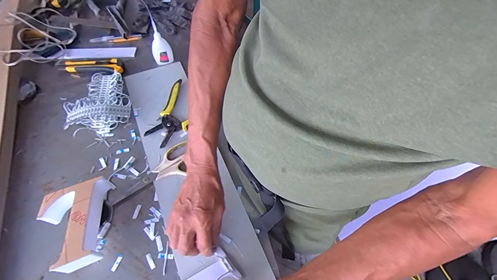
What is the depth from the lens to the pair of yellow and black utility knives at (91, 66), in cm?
60.5
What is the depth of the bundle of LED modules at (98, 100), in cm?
54.5
